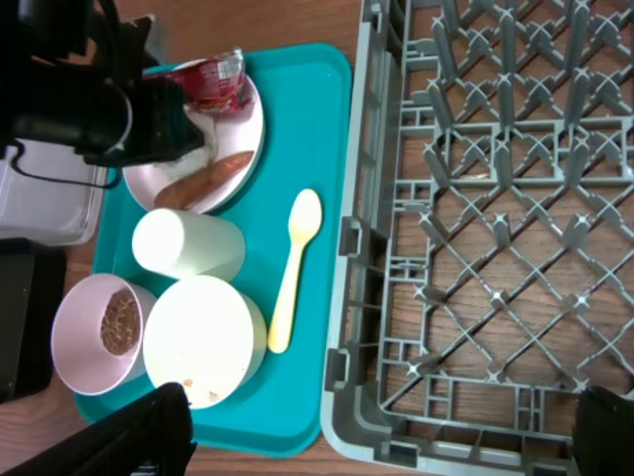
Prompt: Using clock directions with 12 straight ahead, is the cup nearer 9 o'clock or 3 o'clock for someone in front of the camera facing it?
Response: 3 o'clock.

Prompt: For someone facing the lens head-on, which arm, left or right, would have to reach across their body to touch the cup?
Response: Left.

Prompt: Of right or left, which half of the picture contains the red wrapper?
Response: Left.

